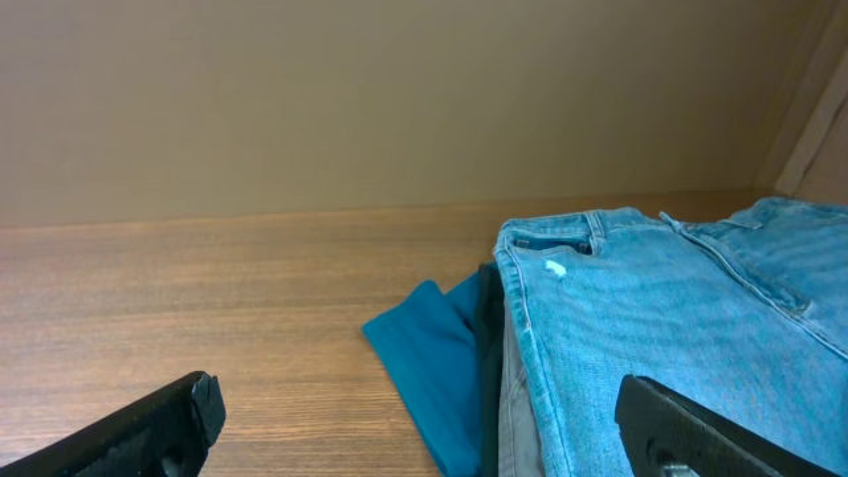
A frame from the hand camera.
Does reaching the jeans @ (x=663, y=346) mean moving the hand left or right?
right
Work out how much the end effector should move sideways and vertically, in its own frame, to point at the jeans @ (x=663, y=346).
17.1 centimetres to the right / 12.4 centimetres down
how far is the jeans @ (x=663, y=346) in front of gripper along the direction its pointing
17.2 centimetres
